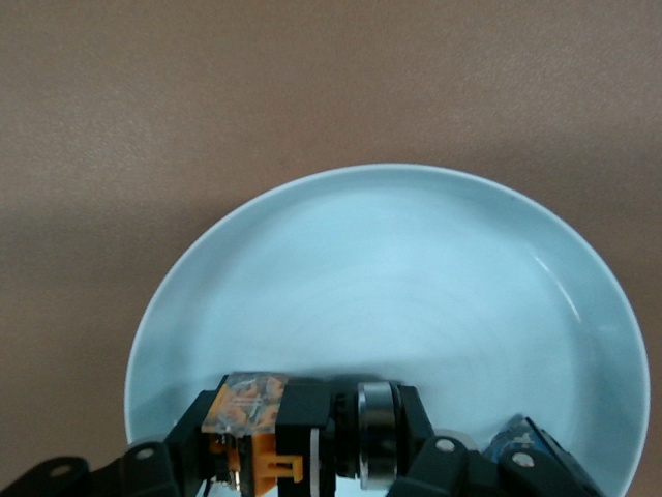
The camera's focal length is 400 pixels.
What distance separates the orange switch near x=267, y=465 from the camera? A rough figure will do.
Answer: Depth: 123 mm.
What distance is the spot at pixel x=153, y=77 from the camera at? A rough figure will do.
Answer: Depth: 137 mm.
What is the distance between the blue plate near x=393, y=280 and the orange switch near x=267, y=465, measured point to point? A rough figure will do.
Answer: That's roughly 75 mm.
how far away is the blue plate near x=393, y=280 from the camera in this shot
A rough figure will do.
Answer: Approximately 149 mm.
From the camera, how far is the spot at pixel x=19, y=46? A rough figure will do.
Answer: 136 mm.
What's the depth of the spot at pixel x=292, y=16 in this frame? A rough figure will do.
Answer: Close to 132 mm.
